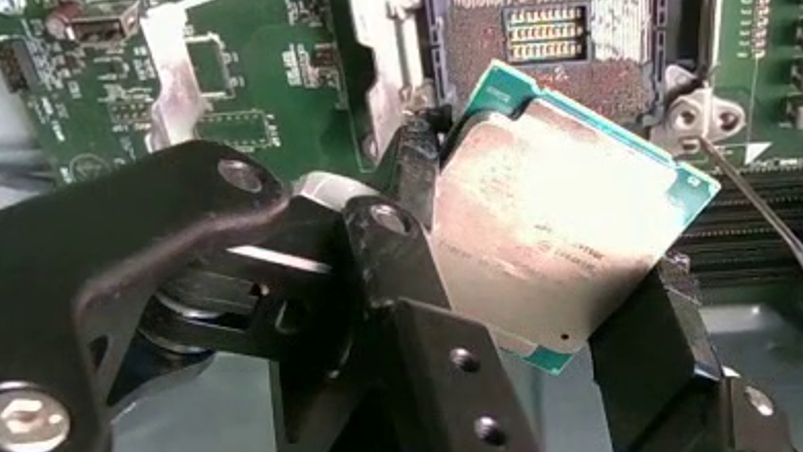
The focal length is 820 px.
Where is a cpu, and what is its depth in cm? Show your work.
Pixel: (563, 229)
Edges: (439, 168), (637, 278)
Apparent size = sqrt((637 - 439)**2 + (278 - 168)**2) = 227 px
True size ~ 4.0 cm
Distance from the camera = focal length * true size / apparent size = 820 * 4.0 / 227 = 14.4 cm
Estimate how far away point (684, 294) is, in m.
0.14
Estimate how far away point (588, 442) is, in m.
0.21
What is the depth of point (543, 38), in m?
0.20
